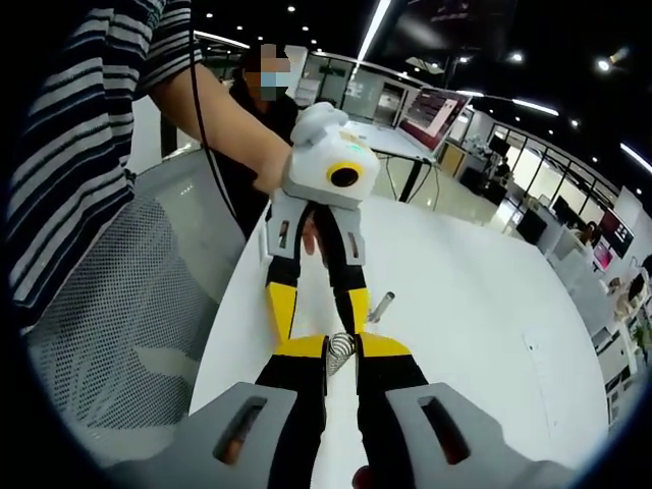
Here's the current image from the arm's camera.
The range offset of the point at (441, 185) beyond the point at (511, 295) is 352.2 centimeters.
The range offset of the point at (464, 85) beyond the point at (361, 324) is 364.6 centimeters.
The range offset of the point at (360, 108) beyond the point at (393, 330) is 445.8 centimeters.
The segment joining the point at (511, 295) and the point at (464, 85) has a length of 628.7 centimeters.
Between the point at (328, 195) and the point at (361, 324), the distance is 11.3 centimeters.
